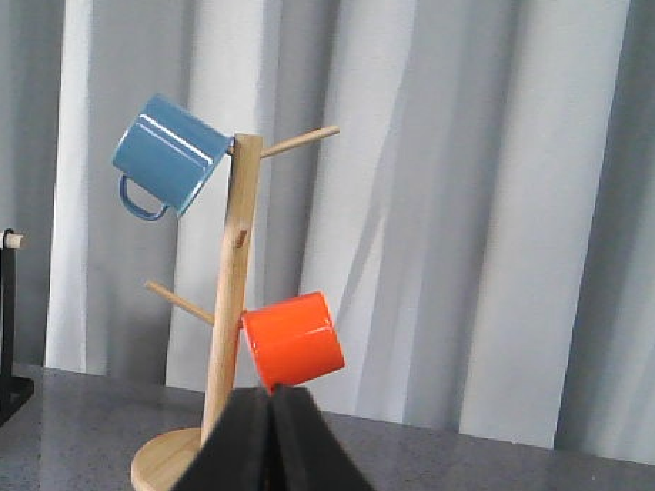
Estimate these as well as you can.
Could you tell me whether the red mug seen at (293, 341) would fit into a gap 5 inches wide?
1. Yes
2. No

1. Yes

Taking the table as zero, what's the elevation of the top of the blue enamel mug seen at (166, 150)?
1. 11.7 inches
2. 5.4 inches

1. 11.7 inches

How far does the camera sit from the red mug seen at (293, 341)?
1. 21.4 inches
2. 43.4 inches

1. 21.4 inches

